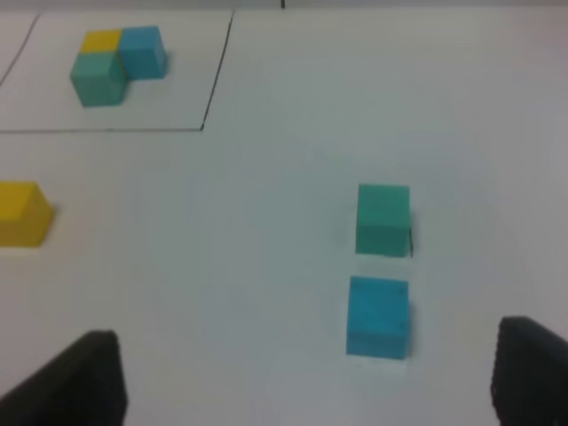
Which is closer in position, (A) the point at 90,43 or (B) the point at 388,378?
(B) the point at 388,378

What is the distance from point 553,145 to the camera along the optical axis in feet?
1.581

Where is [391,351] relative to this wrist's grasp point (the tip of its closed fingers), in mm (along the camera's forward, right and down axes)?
(241, 69, 60)

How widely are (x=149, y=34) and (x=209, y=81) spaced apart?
76 millimetres

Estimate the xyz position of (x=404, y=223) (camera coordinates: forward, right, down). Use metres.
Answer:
(0.392, 0.090, 0.005)

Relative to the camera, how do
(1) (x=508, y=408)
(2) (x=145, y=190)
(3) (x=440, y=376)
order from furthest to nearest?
(2) (x=145, y=190)
(3) (x=440, y=376)
(1) (x=508, y=408)

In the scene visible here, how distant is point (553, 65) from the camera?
0.554 meters

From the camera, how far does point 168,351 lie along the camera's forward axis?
0.385 meters

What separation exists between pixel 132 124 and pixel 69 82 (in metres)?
0.113

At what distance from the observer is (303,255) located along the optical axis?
42.8 cm

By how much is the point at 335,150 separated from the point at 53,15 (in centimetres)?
43.9

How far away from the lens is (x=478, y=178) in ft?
1.524

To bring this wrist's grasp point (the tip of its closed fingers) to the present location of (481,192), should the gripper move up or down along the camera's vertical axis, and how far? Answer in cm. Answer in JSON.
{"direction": "up", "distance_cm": 5.1}

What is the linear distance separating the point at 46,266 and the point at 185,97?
0.727 ft

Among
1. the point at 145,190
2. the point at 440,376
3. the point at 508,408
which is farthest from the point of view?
the point at 145,190

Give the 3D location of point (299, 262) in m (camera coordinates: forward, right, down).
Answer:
(0.424, 0.014, 0.036)

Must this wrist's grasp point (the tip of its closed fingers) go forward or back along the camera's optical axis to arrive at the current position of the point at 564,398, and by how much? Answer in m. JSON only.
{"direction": "back", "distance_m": 0.026}

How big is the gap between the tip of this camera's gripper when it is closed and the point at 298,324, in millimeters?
275

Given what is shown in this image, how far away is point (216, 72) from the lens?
584 mm

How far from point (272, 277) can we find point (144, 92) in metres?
0.271

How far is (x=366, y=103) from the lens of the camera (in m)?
0.538

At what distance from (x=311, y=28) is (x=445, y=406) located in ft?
1.483

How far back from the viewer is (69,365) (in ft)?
0.325

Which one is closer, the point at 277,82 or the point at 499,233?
the point at 499,233

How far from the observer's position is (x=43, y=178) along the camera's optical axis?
19.96 inches

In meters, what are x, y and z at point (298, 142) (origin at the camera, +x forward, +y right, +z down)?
(0.511, 0.016, -0.071)

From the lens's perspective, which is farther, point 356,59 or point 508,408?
point 356,59
